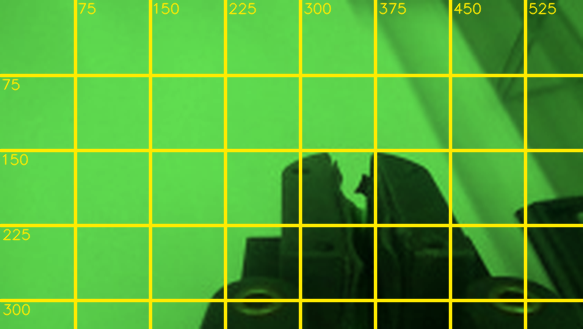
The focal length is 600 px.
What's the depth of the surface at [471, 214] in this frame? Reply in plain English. Estimated at 157 millimeters.
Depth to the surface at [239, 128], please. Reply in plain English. The surface at [239, 128] sits about 170 millimeters away.
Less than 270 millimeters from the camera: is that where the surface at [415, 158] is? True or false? True.
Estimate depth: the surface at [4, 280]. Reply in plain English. 146 millimeters, roughly.
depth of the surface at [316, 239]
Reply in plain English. Somewhere near 78 millimeters.
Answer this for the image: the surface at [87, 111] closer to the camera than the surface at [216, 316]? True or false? False.
